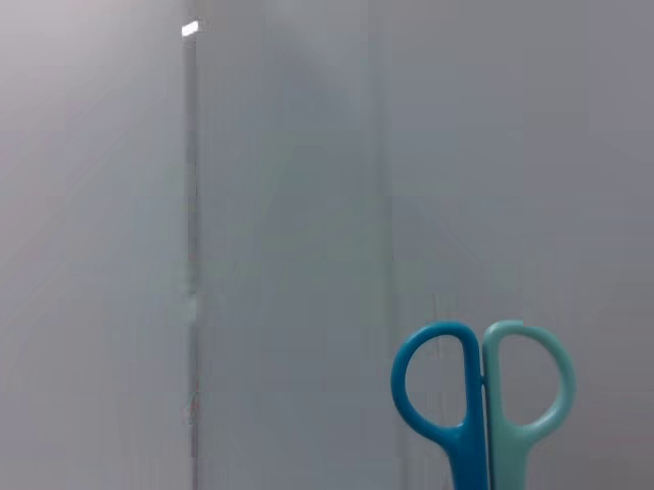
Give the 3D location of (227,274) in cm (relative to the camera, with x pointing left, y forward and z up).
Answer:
(14.0, 81.6, -3.7)

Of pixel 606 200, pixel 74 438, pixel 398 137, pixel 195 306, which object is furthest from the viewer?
pixel 195 306

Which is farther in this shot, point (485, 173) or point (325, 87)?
point (325, 87)

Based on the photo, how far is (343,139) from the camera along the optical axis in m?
0.645

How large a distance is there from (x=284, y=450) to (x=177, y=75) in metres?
0.562

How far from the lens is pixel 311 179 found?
68.6cm

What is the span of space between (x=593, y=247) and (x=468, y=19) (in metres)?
0.226

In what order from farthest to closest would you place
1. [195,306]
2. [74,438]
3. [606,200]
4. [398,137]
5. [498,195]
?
1. [195,306]
2. [74,438]
3. [398,137]
4. [498,195]
5. [606,200]

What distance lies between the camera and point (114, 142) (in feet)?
2.764

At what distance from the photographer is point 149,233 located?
851 millimetres

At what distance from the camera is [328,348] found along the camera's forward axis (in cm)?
63.8

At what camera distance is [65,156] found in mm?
800

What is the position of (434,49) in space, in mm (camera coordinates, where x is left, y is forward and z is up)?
(-90, 553, 175)

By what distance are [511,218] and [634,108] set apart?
0.373ft

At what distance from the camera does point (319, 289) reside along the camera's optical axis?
2.161ft

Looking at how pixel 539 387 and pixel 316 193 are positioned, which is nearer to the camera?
pixel 539 387

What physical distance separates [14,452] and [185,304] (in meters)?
0.268

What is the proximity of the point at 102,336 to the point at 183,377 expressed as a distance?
0.401 ft

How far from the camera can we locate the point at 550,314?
1.461 ft

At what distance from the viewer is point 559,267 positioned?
0.443 metres

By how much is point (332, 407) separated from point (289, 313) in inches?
4.84

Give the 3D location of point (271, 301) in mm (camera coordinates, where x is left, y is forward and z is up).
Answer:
(73, 728, -65)
